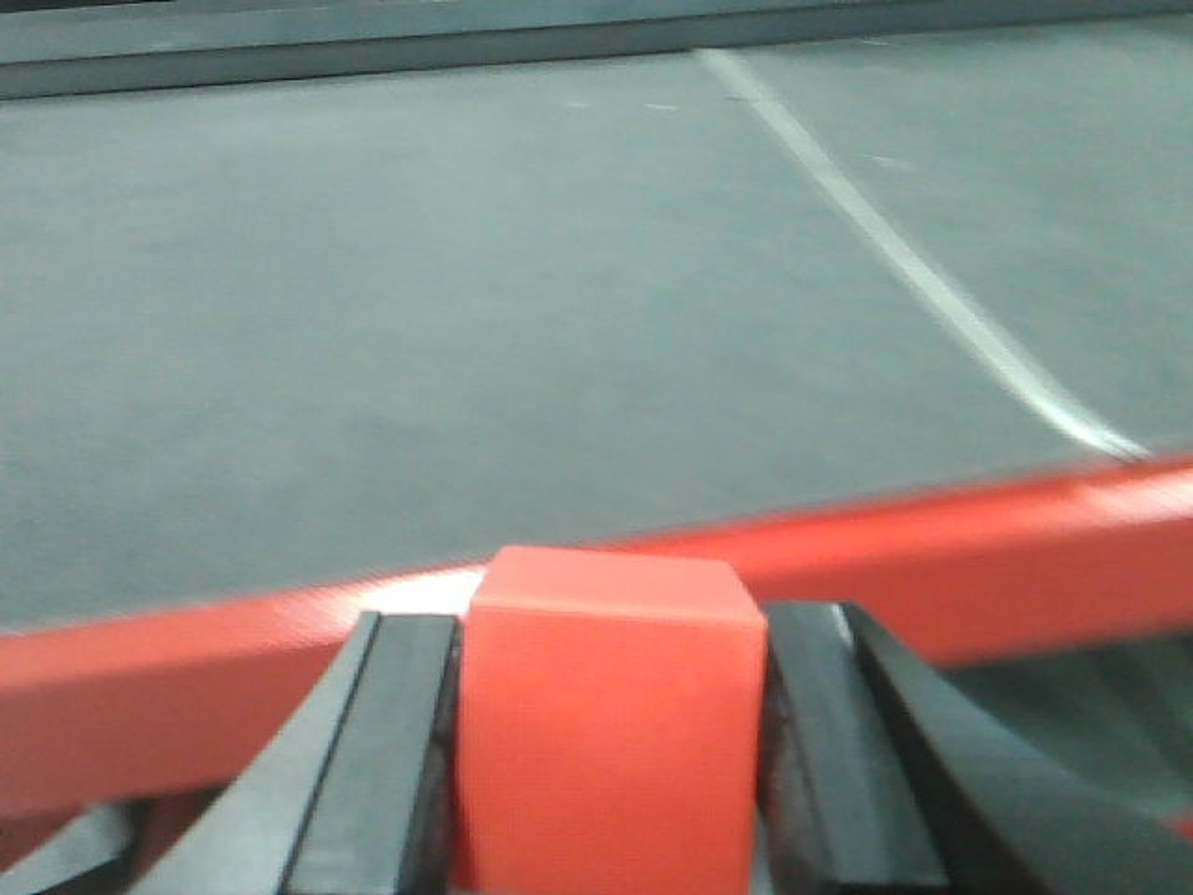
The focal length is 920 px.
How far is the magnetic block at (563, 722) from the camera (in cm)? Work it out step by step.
Real size ≈ 3.0 cm
Opposite edges: (459, 717), (757, 733)
Size in pixels = √((757 − 459)² + (733 − 717)²) = 298 px
Distance = focal length × real size / size in pixels = 920 × 3.0 / 298 = 9.3 cm
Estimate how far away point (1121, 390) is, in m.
0.558
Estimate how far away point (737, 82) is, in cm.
103.9
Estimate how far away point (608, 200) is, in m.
0.800
